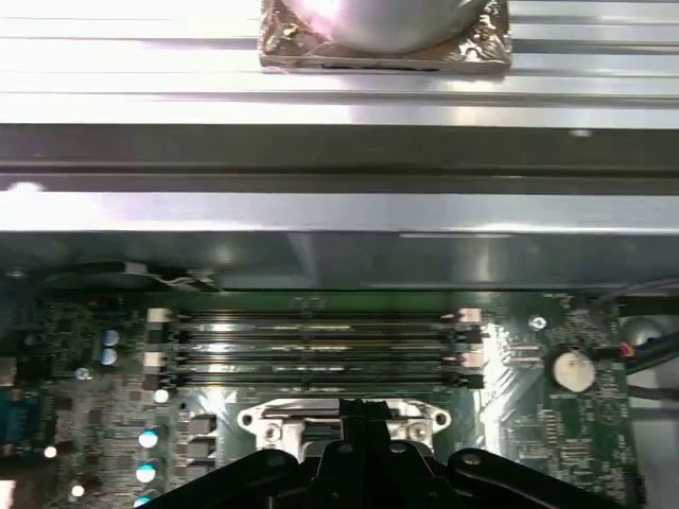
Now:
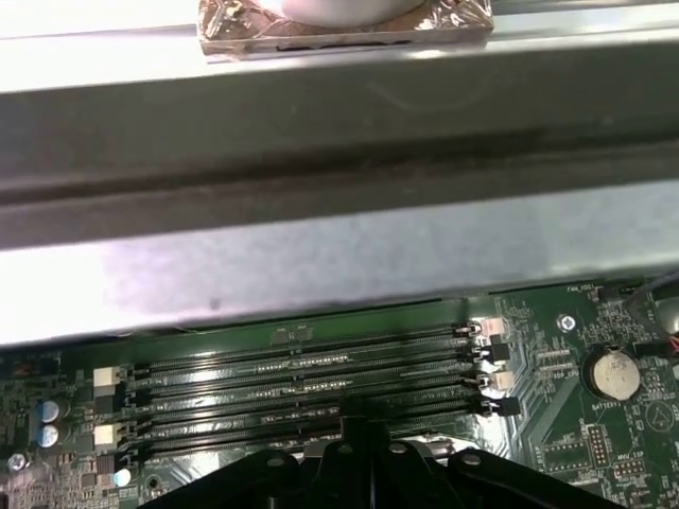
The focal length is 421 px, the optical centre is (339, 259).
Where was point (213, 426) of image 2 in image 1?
[235, 368]
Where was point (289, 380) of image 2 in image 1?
[299, 339]
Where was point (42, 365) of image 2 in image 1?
[109, 301]
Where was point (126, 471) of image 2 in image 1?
[164, 391]
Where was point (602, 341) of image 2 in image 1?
[566, 342]
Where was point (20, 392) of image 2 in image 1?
[89, 322]
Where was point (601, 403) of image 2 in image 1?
[558, 393]
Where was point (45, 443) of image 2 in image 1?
[105, 362]
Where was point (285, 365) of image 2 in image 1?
[298, 327]
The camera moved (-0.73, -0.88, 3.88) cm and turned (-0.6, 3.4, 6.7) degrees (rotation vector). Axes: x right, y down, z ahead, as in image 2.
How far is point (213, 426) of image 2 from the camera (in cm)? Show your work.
Match in image 1: (235, 368)
Lens distortion: small
Corrected for the turn = (235, 368) rotated by (0.6, -3.4, -6.7) degrees = (222, 378)
Parallax in y = 378 - 426 = -48 px
Pixels from centre = 378 - 259 = 119 px
Depth = (focal length * move down - pixels from centre * move ahead) / parallax = (421 * (-0.88) - 119 * 3.88) / (-48) = (-370.48 - 461.72) / (-48) = -832.2 / (-48) = 17.3 cm
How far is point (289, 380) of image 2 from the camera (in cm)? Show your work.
Match in image 1: (299, 339)
Lens distortion: small
Corrected for the turn = (299, 339) rotated by (0.6, -3.4, -6.7) degrees = (283, 341)
Parallax in y = 341 - 380 = -39 px
Pixels from centre = 341 - 259 = 82 px
Depth = (focal length * move down - pixels from centre * move ahead) / parallax = (421 * (-0.88) - 82 * 3.88) / (-39) = (-370.48 - 318.16) / (-39) = -688.64 / (-39) = 17.7 cm
